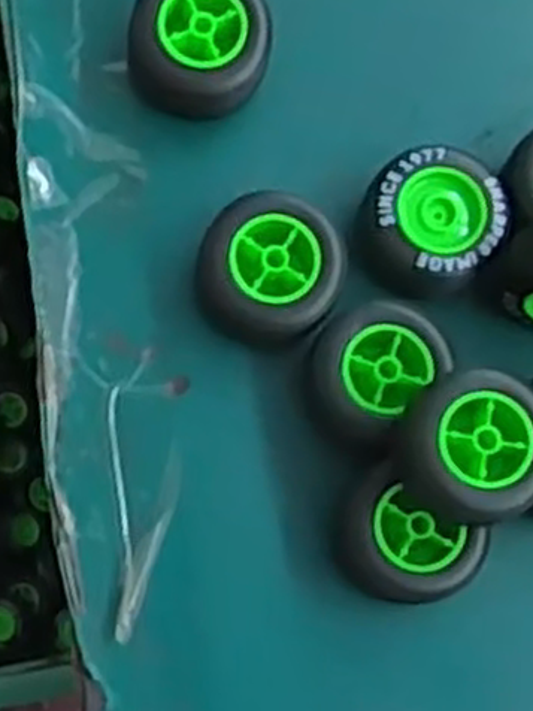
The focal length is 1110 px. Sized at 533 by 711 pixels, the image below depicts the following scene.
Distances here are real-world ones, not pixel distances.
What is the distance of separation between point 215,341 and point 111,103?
0.095 meters

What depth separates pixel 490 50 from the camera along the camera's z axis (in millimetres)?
443

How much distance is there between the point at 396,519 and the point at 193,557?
6.9 cm

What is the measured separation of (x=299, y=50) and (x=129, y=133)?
7.1cm

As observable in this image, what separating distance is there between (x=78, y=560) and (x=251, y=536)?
0.198ft

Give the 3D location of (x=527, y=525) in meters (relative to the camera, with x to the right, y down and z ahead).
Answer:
(0.089, 0.059, 0.386)

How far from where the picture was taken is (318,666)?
1.225ft

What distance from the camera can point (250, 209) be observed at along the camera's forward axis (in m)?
0.388

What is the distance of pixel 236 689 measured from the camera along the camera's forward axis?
14.55 inches

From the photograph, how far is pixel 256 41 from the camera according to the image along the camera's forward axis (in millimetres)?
407

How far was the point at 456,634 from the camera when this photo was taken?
1.222 feet

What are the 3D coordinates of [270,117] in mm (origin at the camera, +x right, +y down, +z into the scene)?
(1, -84, 420)

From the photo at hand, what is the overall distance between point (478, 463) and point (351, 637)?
7.6cm

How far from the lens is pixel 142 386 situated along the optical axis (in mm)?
389

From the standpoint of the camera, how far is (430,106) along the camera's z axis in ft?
1.425

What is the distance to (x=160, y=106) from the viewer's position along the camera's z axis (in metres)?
0.415

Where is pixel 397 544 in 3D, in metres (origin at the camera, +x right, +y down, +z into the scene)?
(0.044, 0.063, 0.370)

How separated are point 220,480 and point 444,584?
83 millimetres
